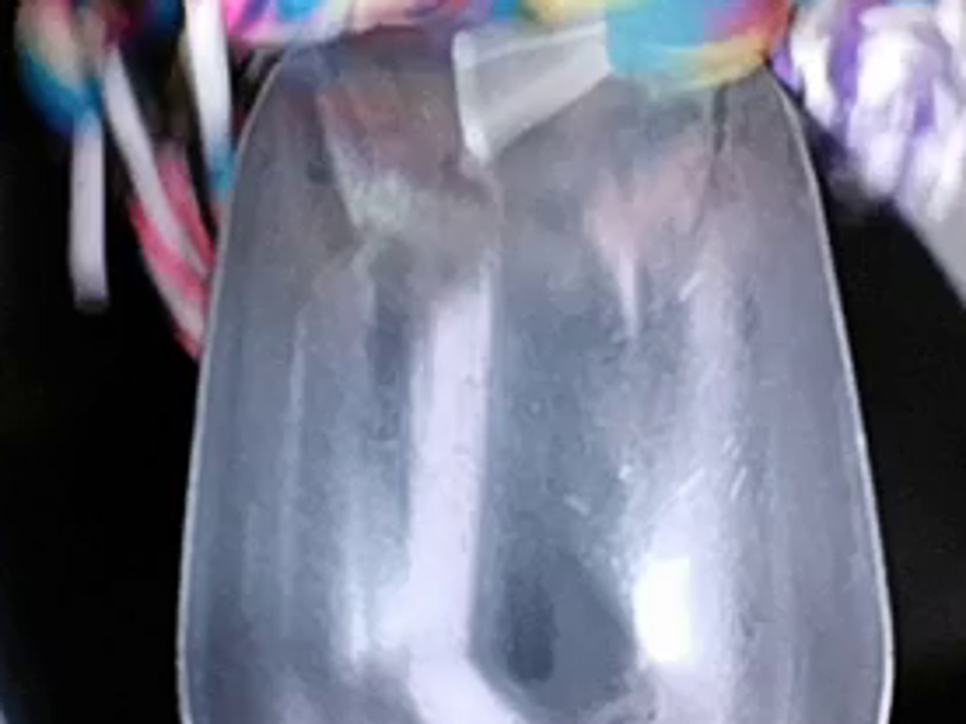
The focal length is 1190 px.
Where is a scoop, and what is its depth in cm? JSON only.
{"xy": [533, 589], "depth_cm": 11.0}
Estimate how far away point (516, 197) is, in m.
0.118
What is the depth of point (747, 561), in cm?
10.5
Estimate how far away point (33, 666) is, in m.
0.092
